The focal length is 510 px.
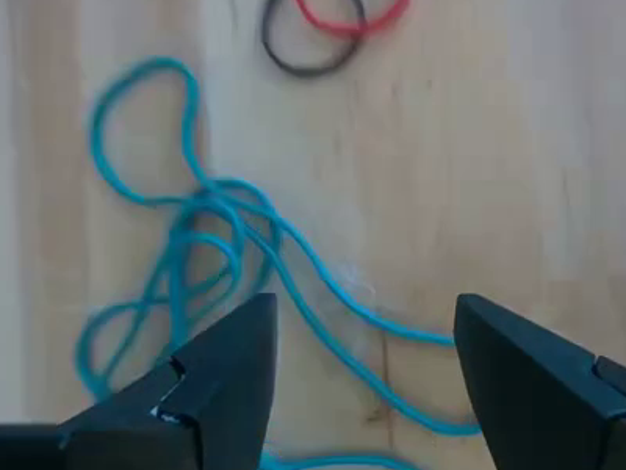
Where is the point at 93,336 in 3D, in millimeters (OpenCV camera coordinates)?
(-69, 32, 161)

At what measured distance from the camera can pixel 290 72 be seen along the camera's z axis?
6.04 inches

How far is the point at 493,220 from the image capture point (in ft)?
0.441

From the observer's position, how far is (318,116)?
15.0 centimetres

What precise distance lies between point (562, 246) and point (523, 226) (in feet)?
0.036

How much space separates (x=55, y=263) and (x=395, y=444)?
0.394 ft

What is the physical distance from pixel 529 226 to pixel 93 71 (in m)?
0.146

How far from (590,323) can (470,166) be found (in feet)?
0.166

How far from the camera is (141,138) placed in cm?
16.4

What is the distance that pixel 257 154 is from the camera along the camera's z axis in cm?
15.3

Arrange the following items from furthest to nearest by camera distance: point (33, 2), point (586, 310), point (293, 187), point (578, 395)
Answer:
point (33, 2) > point (293, 187) > point (586, 310) > point (578, 395)

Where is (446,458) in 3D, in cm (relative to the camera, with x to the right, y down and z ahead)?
(3.5, 5.8, 13.1)

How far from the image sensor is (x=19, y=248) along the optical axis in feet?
0.563

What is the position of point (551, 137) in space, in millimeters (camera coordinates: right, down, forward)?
(64, -26, 133)

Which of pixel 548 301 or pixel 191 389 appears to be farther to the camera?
pixel 548 301

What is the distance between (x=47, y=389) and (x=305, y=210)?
101 mm

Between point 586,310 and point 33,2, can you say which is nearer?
point 586,310

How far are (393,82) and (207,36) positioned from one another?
6.2 cm

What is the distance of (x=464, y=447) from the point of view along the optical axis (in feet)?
0.428

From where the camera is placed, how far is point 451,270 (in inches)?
5.35

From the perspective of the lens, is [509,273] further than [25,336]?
No

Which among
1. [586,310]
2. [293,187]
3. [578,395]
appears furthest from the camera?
[293,187]

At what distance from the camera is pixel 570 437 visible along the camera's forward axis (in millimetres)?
66
